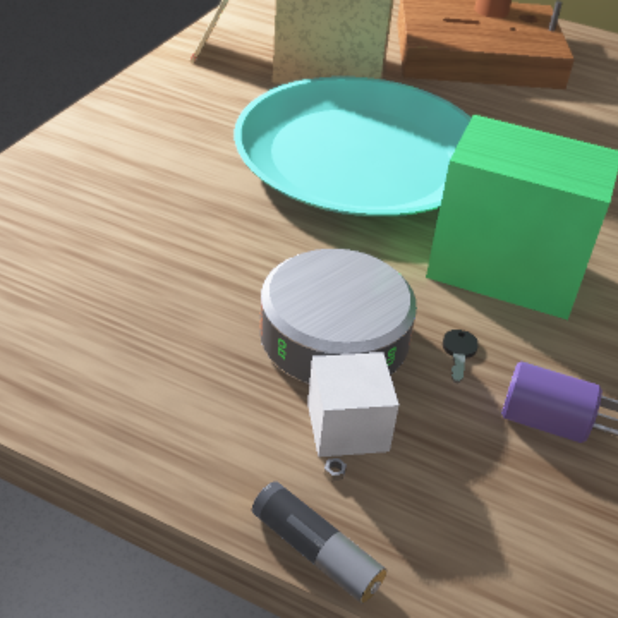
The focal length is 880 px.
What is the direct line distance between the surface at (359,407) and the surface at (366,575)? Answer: 0.08 m
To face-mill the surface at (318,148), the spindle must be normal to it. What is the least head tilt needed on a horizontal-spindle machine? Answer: 90°
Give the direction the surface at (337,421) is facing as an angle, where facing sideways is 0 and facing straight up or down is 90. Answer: 0°
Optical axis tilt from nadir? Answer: 48°
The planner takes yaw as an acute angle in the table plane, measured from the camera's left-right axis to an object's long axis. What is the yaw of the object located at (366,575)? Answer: 42°
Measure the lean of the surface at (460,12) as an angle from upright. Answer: 88°
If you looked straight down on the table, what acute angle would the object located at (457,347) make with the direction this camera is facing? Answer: 1°
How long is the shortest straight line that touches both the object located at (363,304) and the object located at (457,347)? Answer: 0.02 m
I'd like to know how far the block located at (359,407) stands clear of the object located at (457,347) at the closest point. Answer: 0.05 m
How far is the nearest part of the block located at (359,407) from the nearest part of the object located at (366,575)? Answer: 0.03 m
